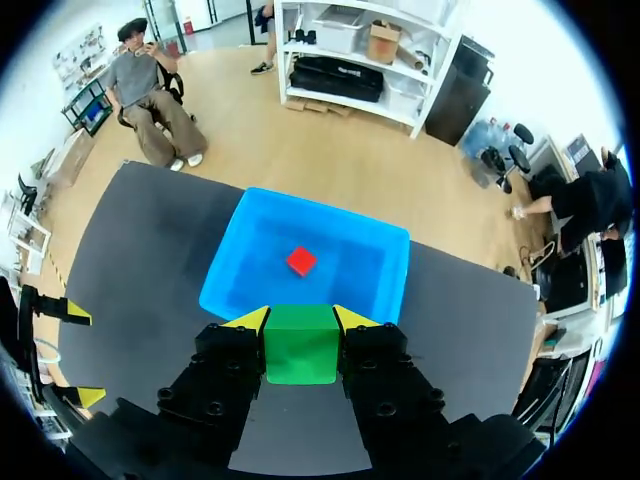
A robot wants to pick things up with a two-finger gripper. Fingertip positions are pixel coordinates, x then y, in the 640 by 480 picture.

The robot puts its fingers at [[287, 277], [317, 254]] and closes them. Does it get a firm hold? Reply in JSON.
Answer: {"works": true}

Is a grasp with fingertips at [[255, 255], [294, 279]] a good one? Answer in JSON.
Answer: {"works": false, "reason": "finger_hits_object"}

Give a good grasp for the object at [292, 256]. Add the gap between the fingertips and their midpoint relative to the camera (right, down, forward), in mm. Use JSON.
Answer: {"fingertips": [[288, 253], [315, 276]], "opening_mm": 52, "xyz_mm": [-10, 45, 298]}

